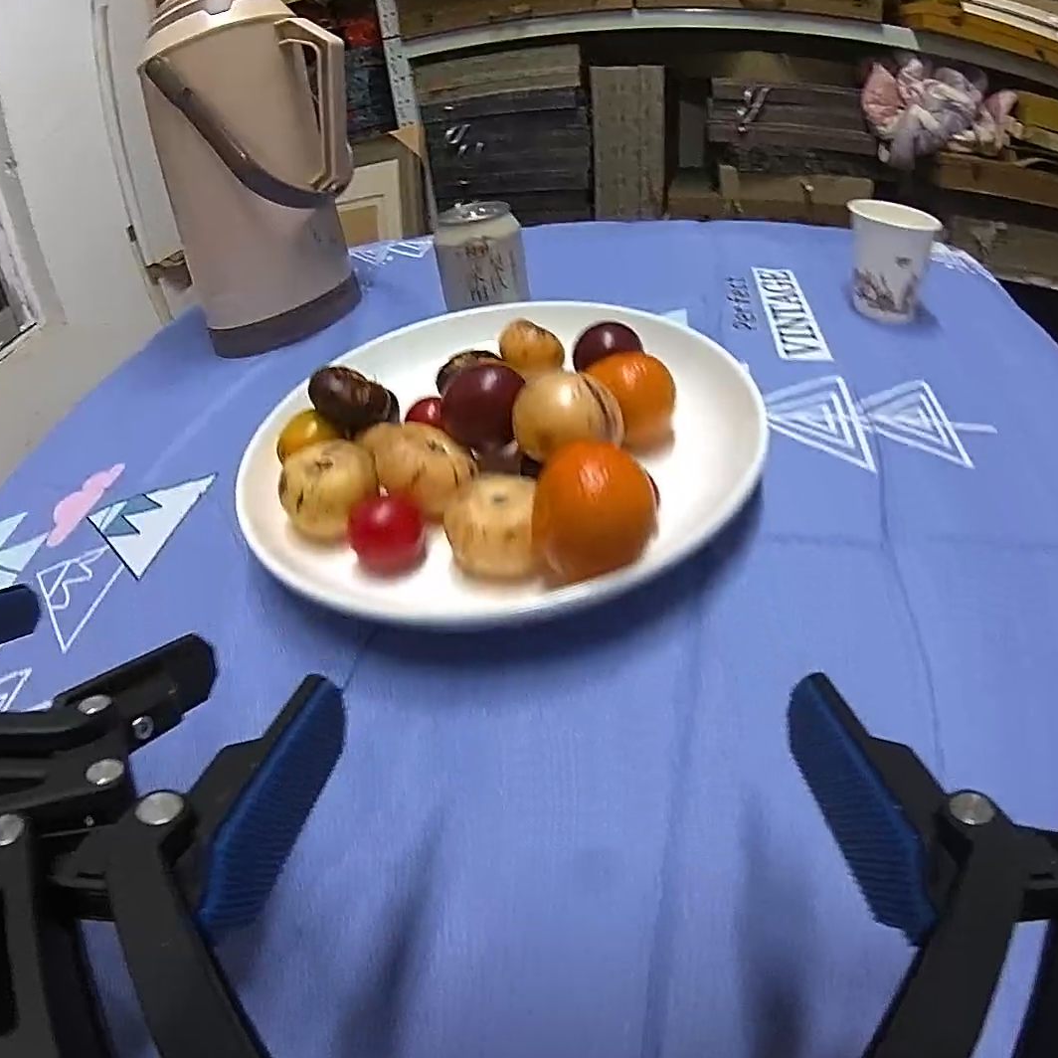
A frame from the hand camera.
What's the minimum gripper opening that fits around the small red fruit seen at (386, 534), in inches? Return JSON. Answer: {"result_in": 1.3}
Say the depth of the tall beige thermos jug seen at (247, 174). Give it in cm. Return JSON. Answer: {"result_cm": 37.4}
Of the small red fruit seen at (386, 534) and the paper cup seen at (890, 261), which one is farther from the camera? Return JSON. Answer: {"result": "paper cup"}
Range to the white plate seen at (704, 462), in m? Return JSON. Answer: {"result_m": 0.283}
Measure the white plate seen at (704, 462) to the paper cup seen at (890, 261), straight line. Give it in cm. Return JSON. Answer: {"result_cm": 25.4}
